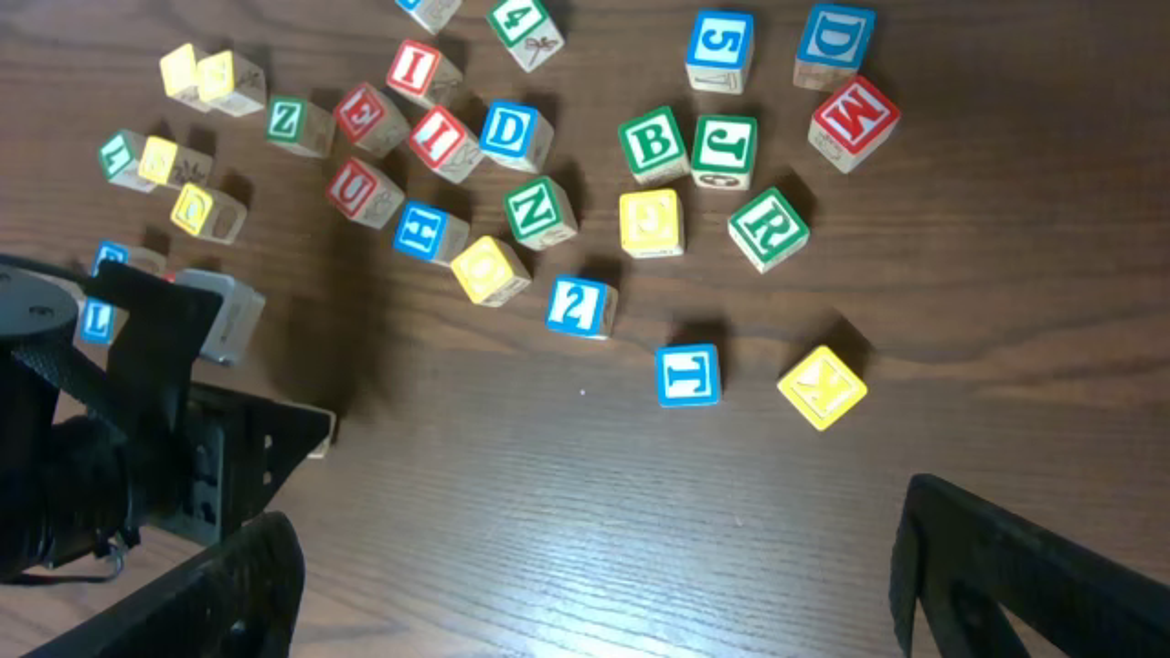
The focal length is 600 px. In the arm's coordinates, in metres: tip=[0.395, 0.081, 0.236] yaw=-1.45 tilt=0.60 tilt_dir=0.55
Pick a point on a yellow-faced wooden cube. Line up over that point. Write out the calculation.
Yellow-faced wooden cube: at (651, 209)
Spot straight below the gripper: (704, 438)
Gap right in the image ≈ -0.023 m
Gap up in the image ≈ 0.122 m
Image right, in the arm's axes = (cos(yaw), sin(yaw)) = (cos(-1.45), sin(-1.45)) = (0.121, -0.993)
Image up, in the arm's axes = (-sin(yaw), cos(yaw)) = (0.993, 0.121)
Move = gap right × image right + gap up × image up = -0.023 × (0.121, -0.993) + 0.122 × (0.993, 0.121) = (0.118, 0.038) m
Goal = tip + move = (0.395, 0.081) + (0.118, 0.038) = (0.513, 0.119) m
Distance to move = √(0.118² + 0.038²) = 0.124 m
Already lined up (within 0.02 m)? 0.124 ≥ 0.02, so no
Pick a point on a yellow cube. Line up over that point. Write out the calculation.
Yellow cube: at (823, 386)
Spot straight below the gripper: (704, 438)
Gap right in the image ≈ 0.060 m
Gap up in the image ≈ 0.028 m
Image right, in the arm's axes = (cos(yaw), sin(yaw)) = (cos(-1.45), sin(-1.45)) = (0.121, -0.993)
Image up, in the arm's axes = (-sin(yaw), cos(yaw)) = (0.993, 0.121)
Move = gap right × image right + gap up × image up = 0.060 × (0.121, -0.993) + 0.028 × (0.993, 0.121) = (0.035, -0.056) m
Goal = tip + move = (0.395, 0.081) + (0.035, -0.056) = (0.430, 0.025) m
Distance to move = √(0.035² + (-0.056)²) = 0.066 m
Already lined up (within 0.02 m)? 0.066 ≥ 0.02, so no
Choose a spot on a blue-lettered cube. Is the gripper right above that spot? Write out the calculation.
Blue-lettered cube: at (582, 302)
Spot straight below the gripper: (704, 438)
Gap right in the image ≈ -0.061 m
Gap up in the image ≈ 0.073 m
Image right, in the arm's axes = (cos(yaw), sin(yaw)) = (cos(-1.45), sin(-1.45)) = (0.121, -0.993)
Image up, in the arm's axes = (-sin(yaw), cos(yaw)) = (0.993, 0.121)
Move = gap right × image right + gap up × image up = -0.061 × (0.121, -0.993) + 0.073 × (0.993, 0.121) = (0.065, 0.069) m
Goal = tip + move = (0.395, 0.081) + (0.065, 0.069) = (0.460, 0.150) m
Distance to move = √(0.065² + 0.069²) = 0.095 m
Lined up (within 0.02 m)? 0.095 ≥ 0.02, so no
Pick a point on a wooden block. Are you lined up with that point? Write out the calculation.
Wooden block: at (854, 119)
Spot straight below the gripper: (704, 438)
Gap right in the image ≈ 0.079 m
Gap up in the image ≈ 0.158 m
Image right, in the arm's axes = (cos(yaw), sin(yaw)) = (cos(-1.45), sin(-1.45)) = (0.121, -0.993)
Image up, in the arm's axes = (-sin(yaw), cos(yaw)) = (0.993, 0.121)
Move = gap right × image right + gap up × image up = 0.079 × (0.121, -0.993) + 0.158 × (0.993, 0.121) = (0.166, -0.059) m
Goal = tip + move = (0.395, 0.081) + (0.166, -0.059) = (0.561, 0.022) m
Distance to move = √(0.166² + (-0.059)²) = 0.176 m
Lined up (within 0.02 m)? 0.176 ≥ 0.02, so no
